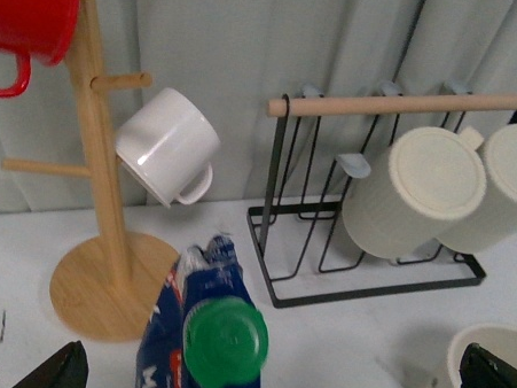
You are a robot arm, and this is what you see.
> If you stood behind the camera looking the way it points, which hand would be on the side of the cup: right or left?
left
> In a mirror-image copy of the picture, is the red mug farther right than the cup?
yes
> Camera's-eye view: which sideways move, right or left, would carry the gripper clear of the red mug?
right
